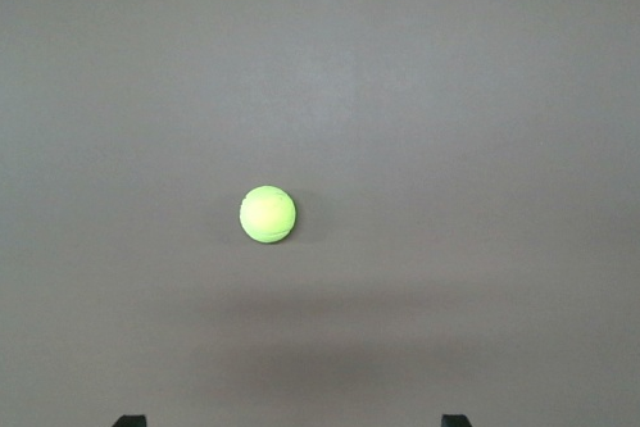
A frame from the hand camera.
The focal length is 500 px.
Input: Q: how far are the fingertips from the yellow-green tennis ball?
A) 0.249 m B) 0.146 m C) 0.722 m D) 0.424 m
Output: D
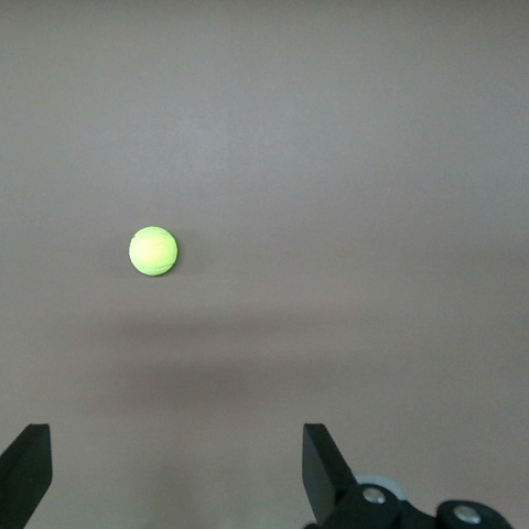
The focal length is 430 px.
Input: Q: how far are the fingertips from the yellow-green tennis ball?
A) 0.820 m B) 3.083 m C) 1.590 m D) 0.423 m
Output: D
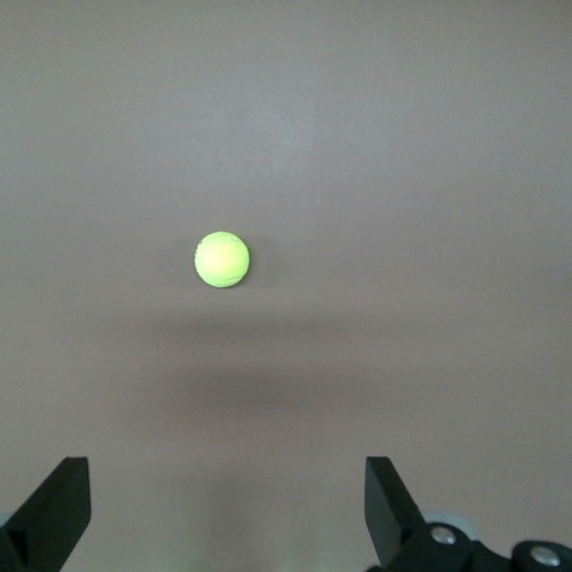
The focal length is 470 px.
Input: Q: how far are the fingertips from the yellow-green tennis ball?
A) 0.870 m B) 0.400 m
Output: B
